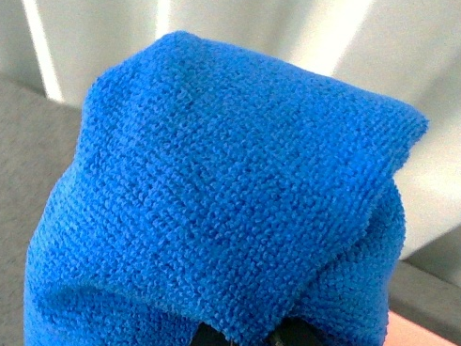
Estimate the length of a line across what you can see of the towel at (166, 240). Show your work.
Physical size ≈ 8.6 cm
Edges: (42, 216), (387, 285)
Size in pixels = sqrt((387 - 42)^2 + (285 - 216)^2) = 352 px
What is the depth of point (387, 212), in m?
0.086
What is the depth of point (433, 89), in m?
0.303
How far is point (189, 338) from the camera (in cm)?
8.9
